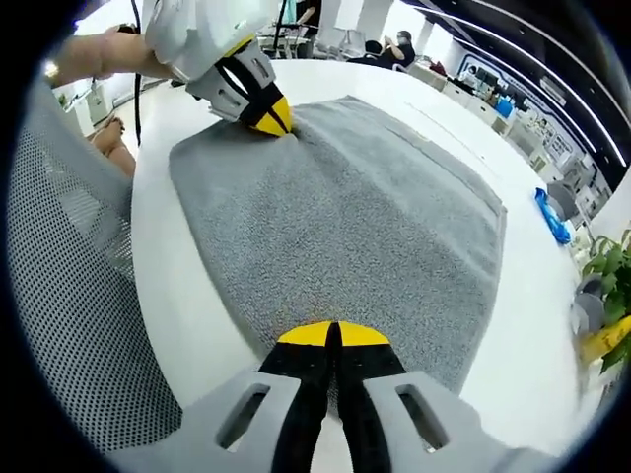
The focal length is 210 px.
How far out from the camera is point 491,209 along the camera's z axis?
22.7cm

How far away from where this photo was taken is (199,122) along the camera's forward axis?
227 mm

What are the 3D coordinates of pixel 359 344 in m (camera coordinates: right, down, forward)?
(0.014, 0.051, 0.081)

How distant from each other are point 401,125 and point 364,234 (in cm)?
25.8

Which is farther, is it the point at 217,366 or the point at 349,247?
the point at 349,247

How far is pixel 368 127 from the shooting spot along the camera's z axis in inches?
10.70

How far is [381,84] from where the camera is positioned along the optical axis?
1.652 ft

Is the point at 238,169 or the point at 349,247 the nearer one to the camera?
the point at 349,247

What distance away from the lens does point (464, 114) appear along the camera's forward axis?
0.600m

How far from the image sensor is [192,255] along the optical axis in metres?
0.128

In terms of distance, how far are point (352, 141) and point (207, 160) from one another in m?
0.168

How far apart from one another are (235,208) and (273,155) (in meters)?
0.075

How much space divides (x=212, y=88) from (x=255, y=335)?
0.648 feet

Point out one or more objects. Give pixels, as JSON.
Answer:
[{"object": "mesh chair", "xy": [69, 296]}, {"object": "plant", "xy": [611, 266]}]

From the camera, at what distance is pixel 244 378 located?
5.4cm

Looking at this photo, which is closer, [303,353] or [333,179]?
[303,353]

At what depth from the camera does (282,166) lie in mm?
191

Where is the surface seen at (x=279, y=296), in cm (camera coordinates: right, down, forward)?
(-3.0, 4.2, 12.4)
